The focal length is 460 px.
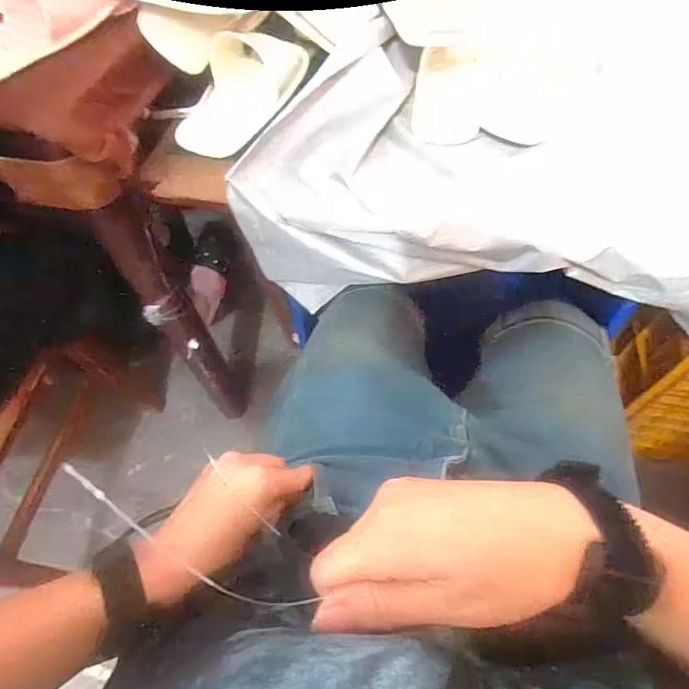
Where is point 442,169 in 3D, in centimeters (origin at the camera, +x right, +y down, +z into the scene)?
(10.9, -19.5, 50.8)

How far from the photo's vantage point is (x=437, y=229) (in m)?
0.475

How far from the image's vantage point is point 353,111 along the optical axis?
0.531m

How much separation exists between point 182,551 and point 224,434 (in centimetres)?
95.3

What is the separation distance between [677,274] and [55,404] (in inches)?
36.14

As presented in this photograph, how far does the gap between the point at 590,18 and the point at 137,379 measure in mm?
1065

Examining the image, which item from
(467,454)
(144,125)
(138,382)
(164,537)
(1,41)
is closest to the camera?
(164,537)

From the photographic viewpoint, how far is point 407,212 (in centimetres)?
48.9

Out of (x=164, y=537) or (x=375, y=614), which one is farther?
(x=164, y=537)

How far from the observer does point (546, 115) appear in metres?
0.526

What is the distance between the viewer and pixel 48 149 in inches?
17.82

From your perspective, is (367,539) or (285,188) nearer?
(367,539)

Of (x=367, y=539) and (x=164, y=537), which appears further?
(x=164, y=537)

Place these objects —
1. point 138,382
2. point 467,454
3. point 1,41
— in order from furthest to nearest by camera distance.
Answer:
1. point 138,382
2. point 1,41
3. point 467,454

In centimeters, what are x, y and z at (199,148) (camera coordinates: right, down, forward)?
(-17.1, -23.1, 53.8)

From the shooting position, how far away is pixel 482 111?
53.0cm

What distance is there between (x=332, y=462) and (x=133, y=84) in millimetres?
445

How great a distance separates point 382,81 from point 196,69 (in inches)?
9.00

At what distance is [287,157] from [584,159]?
0.327 m

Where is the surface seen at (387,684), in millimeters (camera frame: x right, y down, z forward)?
(15, 116, 156)

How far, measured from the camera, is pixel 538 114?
528 mm

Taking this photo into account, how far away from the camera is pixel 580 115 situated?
0.524 metres

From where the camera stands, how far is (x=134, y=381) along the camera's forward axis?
1001 mm
